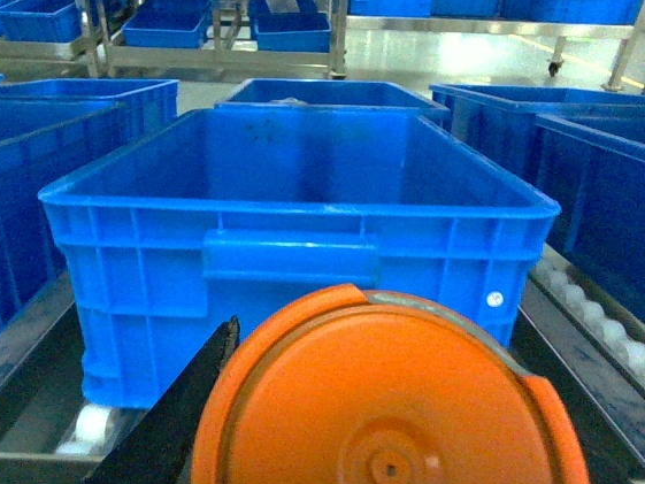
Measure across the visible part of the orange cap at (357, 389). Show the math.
Physical size: about 5.0 cm
Opposite edges: (213, 389), (554, 389)
Apparent size = 554 - 213 = 341 px
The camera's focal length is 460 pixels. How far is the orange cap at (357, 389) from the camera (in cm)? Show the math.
Depth = focal length * physical size / apparent size = 460 * 5.0 / 341 = 6.7 cm
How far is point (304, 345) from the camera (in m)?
0.067
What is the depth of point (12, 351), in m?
0.368
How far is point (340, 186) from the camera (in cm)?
69.4
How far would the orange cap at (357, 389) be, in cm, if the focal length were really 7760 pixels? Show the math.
Depth = focal length * physical size / apparent size = 7760 * 5.0 / 341 = 113.8 cm
